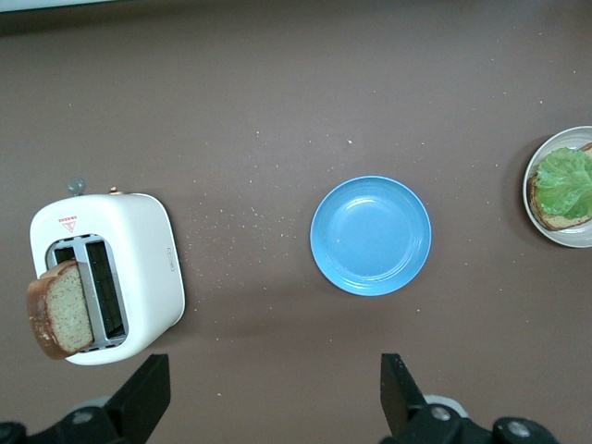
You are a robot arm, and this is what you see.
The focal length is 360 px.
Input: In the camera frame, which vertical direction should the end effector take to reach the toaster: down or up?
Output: Up.
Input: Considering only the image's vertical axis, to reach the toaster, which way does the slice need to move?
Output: Up.
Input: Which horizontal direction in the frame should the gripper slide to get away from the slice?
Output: Right.
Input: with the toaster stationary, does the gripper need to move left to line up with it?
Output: Yes.
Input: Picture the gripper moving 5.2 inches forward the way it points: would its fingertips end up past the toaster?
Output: No.
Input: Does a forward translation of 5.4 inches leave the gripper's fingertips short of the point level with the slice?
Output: Yes.
